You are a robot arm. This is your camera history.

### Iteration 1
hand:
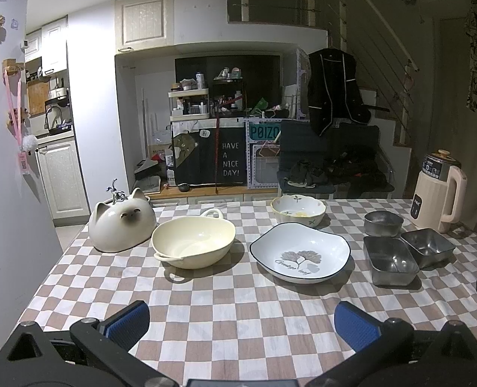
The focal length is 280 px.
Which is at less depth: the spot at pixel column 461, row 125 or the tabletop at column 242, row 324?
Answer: Should be the tabletop at column 242, row 324.
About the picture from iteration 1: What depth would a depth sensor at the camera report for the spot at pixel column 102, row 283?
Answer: It's roughly 51 cm from the lens.

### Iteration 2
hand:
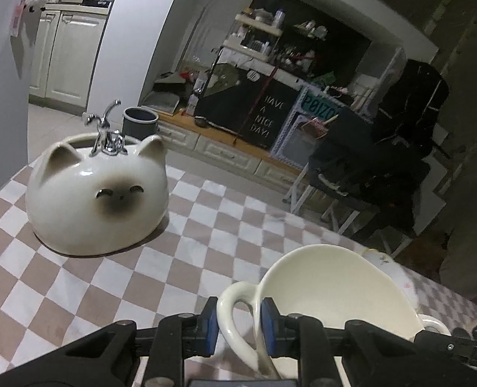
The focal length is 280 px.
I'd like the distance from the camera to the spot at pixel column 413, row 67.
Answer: The spot at pixel column 413, row 67 sits about 148 cm away.
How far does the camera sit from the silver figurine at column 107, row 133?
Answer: Its depth is about 26 cm.
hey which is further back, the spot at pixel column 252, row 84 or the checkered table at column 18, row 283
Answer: The spot at pixel column 252, row 84.
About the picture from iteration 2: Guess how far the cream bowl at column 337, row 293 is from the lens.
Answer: Roughly 21 cm.
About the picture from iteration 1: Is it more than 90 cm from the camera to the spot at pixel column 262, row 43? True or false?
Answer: true

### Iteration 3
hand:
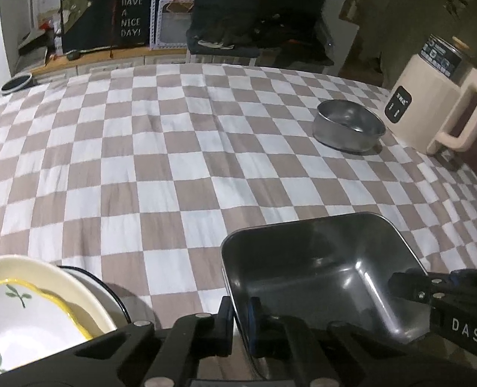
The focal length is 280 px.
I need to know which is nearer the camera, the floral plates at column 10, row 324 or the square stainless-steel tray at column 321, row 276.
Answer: Should be the floral plates.
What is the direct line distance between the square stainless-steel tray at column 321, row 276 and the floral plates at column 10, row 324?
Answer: Around 24 cm.
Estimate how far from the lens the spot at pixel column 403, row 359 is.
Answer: Somewhere near 6 cm.
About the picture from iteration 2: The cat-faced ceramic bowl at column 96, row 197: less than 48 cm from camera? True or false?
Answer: true
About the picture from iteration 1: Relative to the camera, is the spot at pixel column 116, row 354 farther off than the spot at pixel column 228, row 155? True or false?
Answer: false
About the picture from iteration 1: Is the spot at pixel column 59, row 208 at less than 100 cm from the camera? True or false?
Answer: false
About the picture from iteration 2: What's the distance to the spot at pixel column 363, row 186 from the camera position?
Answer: Looks like 174 cm.
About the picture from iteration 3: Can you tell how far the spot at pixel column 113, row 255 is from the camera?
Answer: The camera is 22 cm from the spot at pixel column 113, row 255.
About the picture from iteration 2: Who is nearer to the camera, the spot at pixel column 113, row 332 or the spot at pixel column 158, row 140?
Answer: Closer: the spot at pixel column 113, row 332
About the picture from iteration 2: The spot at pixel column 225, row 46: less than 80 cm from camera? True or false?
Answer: false
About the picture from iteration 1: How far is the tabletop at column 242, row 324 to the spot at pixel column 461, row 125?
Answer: I get 305 cm.
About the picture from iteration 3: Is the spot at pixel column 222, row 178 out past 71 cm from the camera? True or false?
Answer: false
